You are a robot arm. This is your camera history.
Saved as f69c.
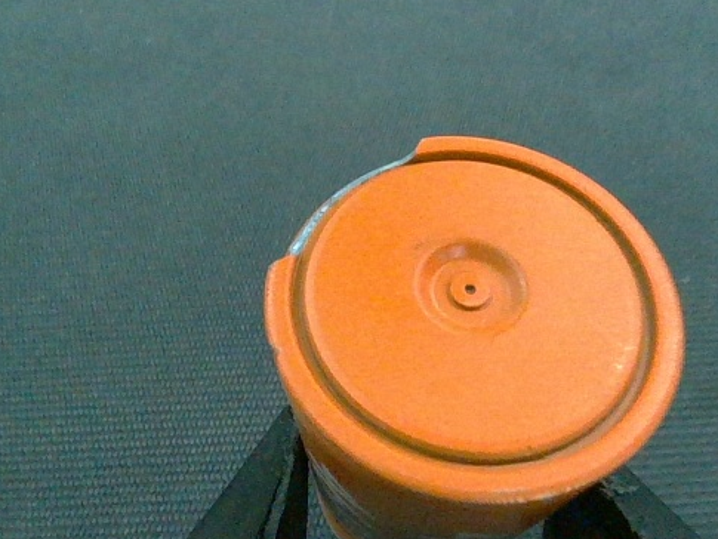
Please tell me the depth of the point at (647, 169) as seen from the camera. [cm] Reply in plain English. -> Approximately 22.3 cm.
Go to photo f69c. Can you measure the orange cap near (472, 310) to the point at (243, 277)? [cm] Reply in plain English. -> Roughly 14.1 cm.
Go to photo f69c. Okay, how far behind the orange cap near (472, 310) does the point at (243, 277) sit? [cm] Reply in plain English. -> 13.2 cm, approximately.
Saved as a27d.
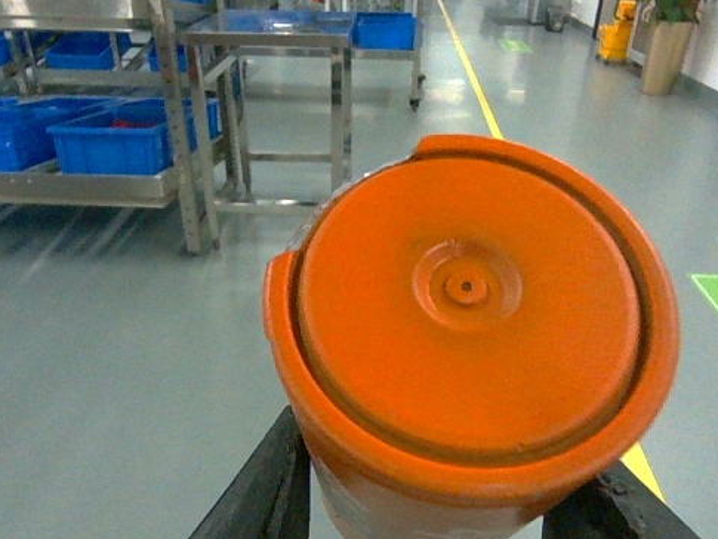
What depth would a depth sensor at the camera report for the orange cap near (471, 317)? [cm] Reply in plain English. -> I'd say 6.6 cm.
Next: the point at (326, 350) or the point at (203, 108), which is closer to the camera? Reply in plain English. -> Should be the point at (326, 350).
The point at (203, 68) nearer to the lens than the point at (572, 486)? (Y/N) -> N
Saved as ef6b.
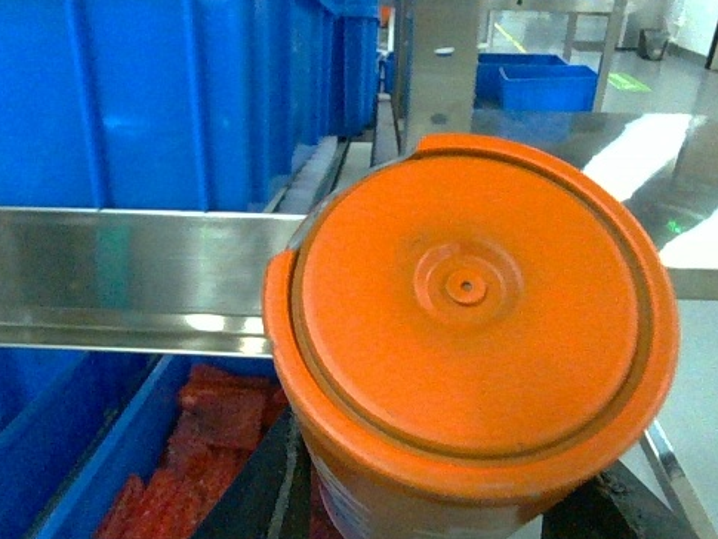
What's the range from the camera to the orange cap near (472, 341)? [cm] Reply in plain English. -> It's roughly 6.3 cm from the lens.
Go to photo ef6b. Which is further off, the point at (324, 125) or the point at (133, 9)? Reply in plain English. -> the point at (324, 125)
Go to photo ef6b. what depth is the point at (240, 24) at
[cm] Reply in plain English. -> Depth: 33.0 cm.
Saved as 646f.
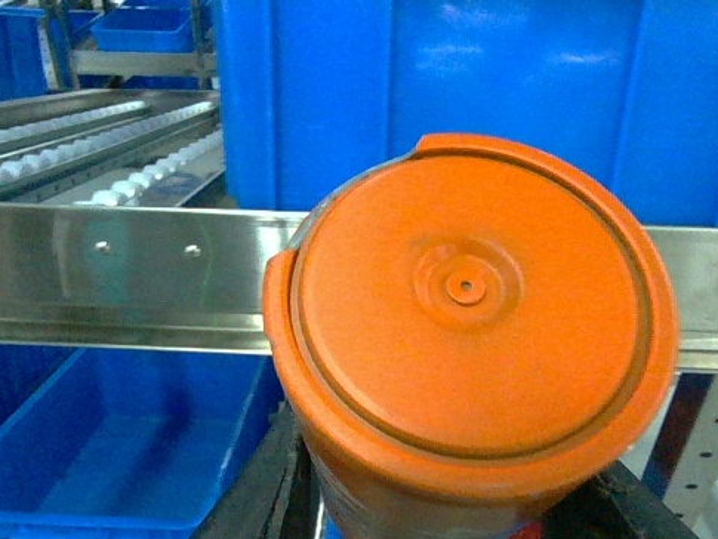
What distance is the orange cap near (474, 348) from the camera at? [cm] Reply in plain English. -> I'd say 6.2 cm.
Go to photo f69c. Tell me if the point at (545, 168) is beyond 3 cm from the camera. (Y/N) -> Y
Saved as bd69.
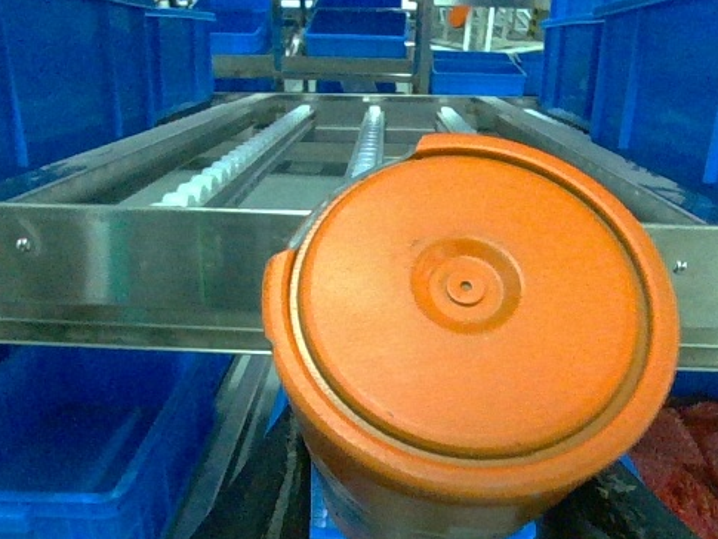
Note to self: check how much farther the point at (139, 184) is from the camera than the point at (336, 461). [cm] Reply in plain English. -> 53.3 cm farther.
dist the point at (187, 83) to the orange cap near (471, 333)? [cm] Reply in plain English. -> Looks like 107.0 cm.
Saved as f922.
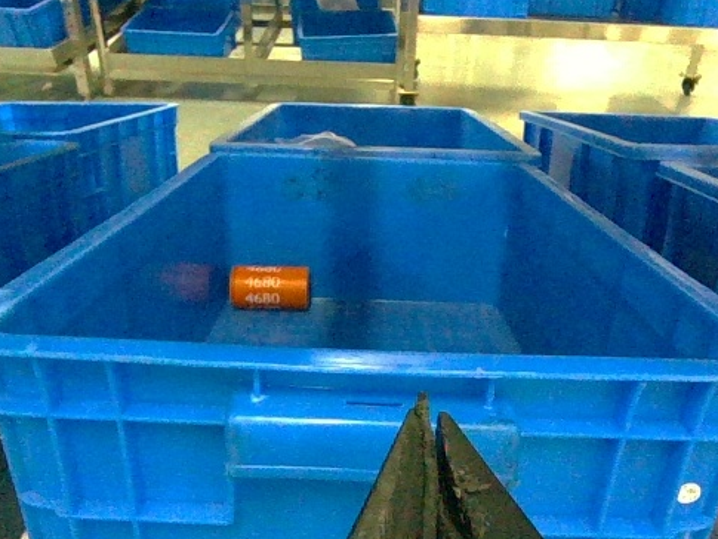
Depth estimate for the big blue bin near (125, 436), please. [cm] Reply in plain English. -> Approximately 21.9 cm.
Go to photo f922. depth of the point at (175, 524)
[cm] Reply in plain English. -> I'd estimate 24.0 cm.
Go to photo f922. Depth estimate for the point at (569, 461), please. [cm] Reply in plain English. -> I'd say 22.4 cm.
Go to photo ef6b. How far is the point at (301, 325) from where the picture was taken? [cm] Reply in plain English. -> I'd estimate 6.4 cm.
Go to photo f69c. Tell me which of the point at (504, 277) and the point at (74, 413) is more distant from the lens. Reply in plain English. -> The point at (74, 413) sits farther back.
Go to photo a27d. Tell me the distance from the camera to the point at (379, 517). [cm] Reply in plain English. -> It's about 7.7 cm away.
